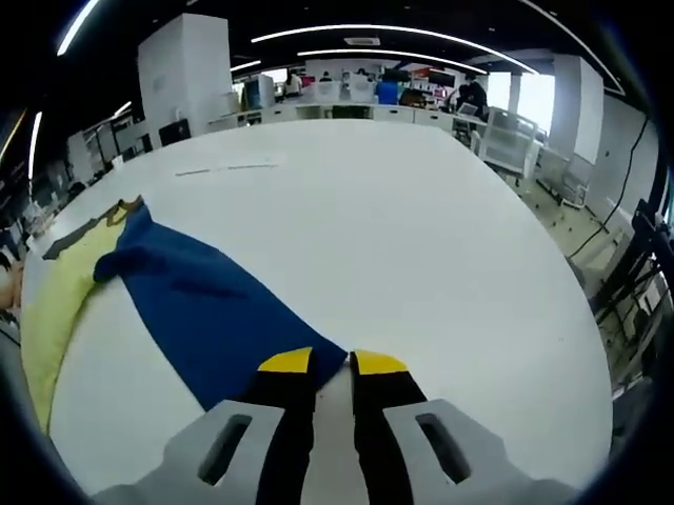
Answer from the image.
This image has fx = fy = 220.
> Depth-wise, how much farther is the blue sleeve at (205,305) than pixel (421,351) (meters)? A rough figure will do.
about 0.03 metres
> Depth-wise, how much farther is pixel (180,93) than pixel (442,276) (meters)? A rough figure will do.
about 1.59 metres
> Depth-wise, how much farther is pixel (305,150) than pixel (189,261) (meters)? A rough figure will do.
about 0.26 metres
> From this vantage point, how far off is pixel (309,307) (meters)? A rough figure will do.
about 0.15 metres
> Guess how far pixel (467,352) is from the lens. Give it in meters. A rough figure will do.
about 0.11 metres
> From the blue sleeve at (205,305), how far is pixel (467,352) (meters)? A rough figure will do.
about 0.19 metres
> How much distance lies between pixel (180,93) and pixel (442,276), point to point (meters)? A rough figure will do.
about 3.29 metres
